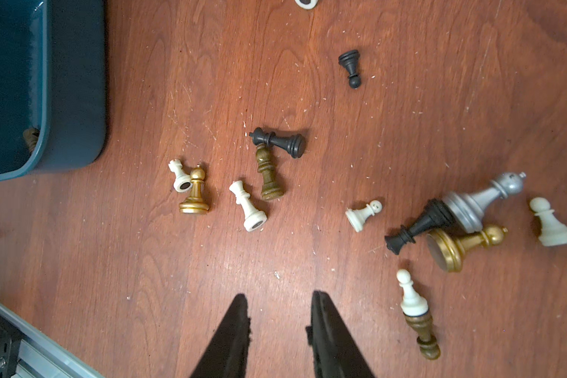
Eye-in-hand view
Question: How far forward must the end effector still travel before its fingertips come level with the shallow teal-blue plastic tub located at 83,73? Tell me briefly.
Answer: That'd be 20.4 centimeters.

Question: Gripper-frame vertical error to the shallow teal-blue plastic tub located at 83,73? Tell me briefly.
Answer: Move the gripper 5.2 centimeters up.

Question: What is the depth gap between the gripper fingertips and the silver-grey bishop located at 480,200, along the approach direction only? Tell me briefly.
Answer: That'd be 5.9 centimeters.

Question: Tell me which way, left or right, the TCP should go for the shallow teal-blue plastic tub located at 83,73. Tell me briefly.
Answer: Should be left.

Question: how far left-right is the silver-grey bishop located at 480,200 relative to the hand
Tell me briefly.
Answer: About 11.1 centimeters to the right, I think.

